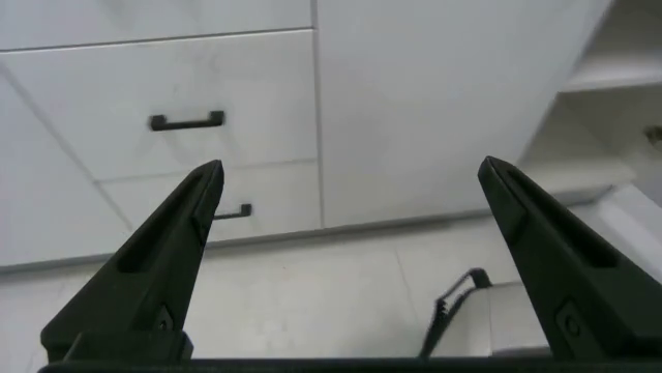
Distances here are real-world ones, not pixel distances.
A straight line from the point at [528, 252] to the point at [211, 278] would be 76.9 cm long.
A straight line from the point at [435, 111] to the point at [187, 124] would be 37.3 cm long.
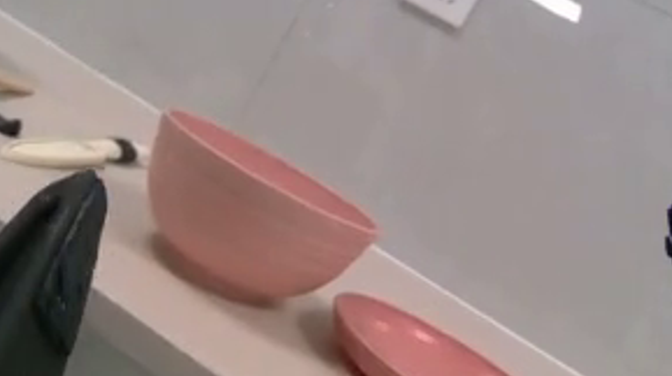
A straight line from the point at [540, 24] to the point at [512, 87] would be 7.4 cm long.
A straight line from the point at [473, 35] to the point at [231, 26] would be 31.3 cm long.
